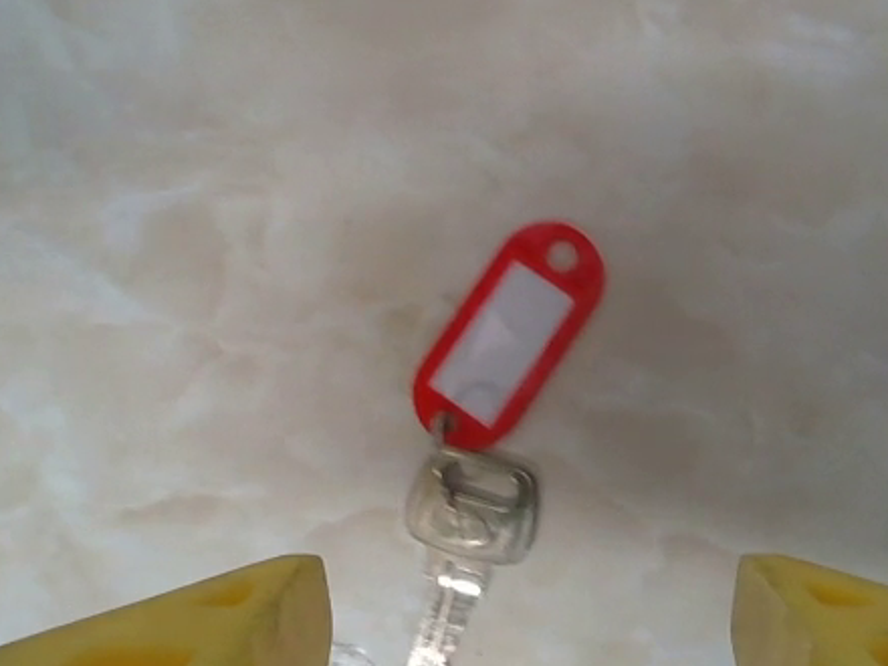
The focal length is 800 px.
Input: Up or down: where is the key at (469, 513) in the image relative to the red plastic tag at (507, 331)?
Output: down
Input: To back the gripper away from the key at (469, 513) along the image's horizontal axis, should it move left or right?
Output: right
